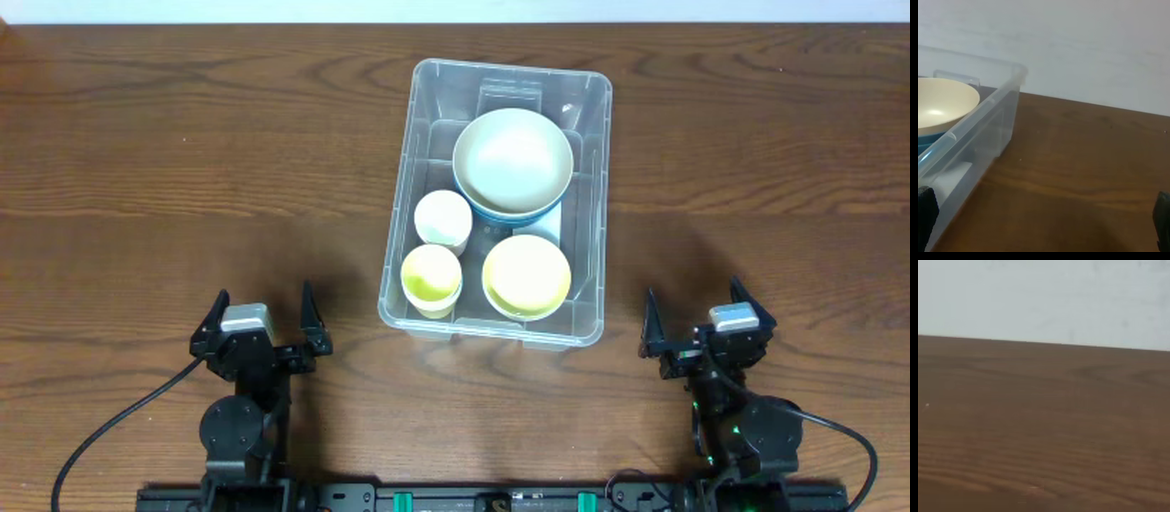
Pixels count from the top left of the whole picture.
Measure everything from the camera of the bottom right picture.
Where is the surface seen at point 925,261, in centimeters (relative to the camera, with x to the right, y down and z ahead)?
(-19.2, -20.2, 59.2)

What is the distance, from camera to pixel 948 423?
42.3 centimetres

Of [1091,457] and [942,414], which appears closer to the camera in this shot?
[1091,457]

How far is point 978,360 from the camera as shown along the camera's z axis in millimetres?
572

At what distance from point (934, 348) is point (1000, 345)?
0.361 ft

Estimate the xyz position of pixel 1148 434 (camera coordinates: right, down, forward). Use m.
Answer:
(0.121, 0.056, 0.403)

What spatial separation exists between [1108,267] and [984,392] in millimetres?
271

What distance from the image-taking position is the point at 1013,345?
62.4cm

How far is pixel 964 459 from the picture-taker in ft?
1.208

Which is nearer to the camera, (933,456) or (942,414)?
(933,456)

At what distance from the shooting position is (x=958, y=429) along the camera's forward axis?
1.358 ft

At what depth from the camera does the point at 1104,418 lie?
0.433m

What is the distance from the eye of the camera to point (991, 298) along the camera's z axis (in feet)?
1.986

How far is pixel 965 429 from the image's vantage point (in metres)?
0.414

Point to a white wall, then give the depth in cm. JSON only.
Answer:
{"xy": [1039, 262], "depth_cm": 56.4}

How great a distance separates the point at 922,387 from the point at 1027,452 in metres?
0.203

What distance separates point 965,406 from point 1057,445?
0.139 metres

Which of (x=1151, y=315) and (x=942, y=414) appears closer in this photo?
(x=942, y=414)
